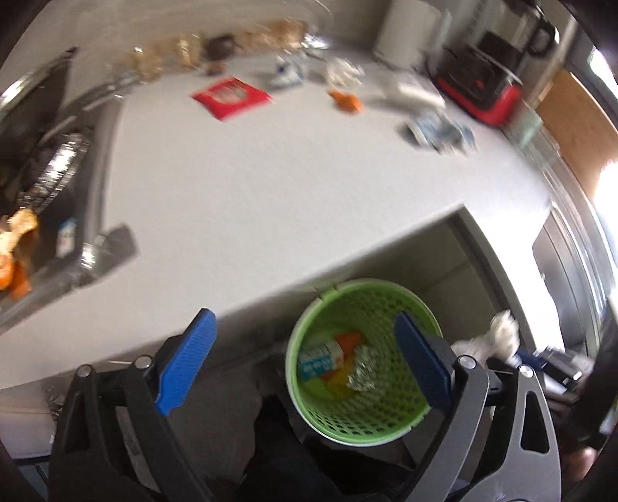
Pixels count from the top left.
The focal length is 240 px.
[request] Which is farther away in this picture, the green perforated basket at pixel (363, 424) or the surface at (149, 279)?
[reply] green perforated basket at pixel (363, 424)
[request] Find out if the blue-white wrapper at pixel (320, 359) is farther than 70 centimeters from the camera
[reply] nope
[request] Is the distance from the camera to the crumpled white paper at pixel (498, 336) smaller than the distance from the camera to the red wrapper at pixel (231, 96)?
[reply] yep
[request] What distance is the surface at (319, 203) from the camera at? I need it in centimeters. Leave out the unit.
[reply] 23.0
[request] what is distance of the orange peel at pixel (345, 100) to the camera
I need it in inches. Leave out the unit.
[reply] 12.5
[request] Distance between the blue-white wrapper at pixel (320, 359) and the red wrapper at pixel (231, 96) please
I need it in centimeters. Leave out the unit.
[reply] 54.6
